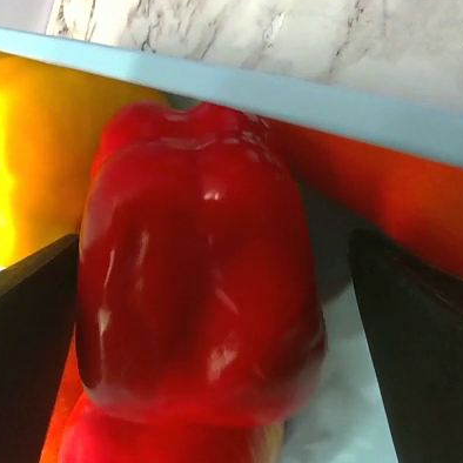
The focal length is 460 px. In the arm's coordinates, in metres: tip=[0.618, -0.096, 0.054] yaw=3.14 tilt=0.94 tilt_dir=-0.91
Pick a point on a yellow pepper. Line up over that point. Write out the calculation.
Yellow pepper: at (7, 125)
Spot straight below the gripper: (271, 225)
Gap right in the image ≈ -0.038 m
Gap up in the image ≈ 0.040 m
Image right, in the arm's axes = (cos(yaw), sin(yaw)) = (cos(3.14), sin(3.14)) = (-1.000, 0.002)
Image up, in the arm's axes = (-sin(yaw), cos(yaw)) = (-0.002, -1.000)
Move = gap right × image right + gap up × image up = -0.038 × (-1.000, 0.002) + 0.040 × (-0.002, -1.000) = (0.038, -0.040) m
New position = tip + move = (0.618, -0.096) + (0.038, -0.040) = (0.656, -0.136) m
Distance to move = √(0.038² + (-0.040)²) = 0.055 m
Lined up to begin with (within 0.02 m)? 0.055 ≥ 0.02, so no
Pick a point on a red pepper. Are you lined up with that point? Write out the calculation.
Red pepper: at (201, 328)
Spot straight below the gripper: (271, 225)
Gap right in the image ≈ 0.029 m, after correcting for the viewing angle (in raw pixels, the point is left of the landing spot)
Gap up in the image ≈ -0.005 m
Image right, in the arm's axes = (cos(yaw), sin(yaw)) = (cos(3.14), sin(3.14)) = (-1.000, 0.002)
Image up, in the arm's axes = (-sin(yaw), cos(yaw)) = (-0.002, -1.000)
Move = gap right × image right + gap up × image up = 0.029 × (-1.000, 0.002) + (-0.005) × (-0.002, -1.000) = (-0.029, 0.005) m
New position = tip + move = (0.618, -0.096) + (-0.029, 0.005) = (0.589, -0.091) m
Distance to move = √((-0.029)² + 0.005²) = 0.029 m
Lined up (within 0.02 m)? 0.029 ≥ 0.02, so no
